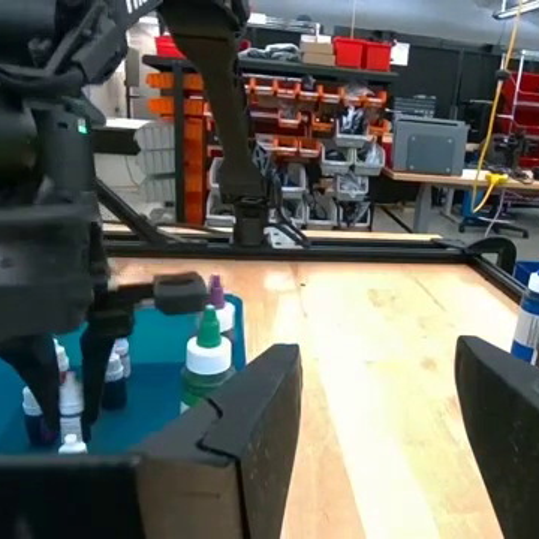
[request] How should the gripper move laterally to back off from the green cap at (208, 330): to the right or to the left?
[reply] right
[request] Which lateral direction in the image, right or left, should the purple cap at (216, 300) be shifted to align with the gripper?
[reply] right
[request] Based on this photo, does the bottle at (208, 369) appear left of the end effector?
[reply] yes
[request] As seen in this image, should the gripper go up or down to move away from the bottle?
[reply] up
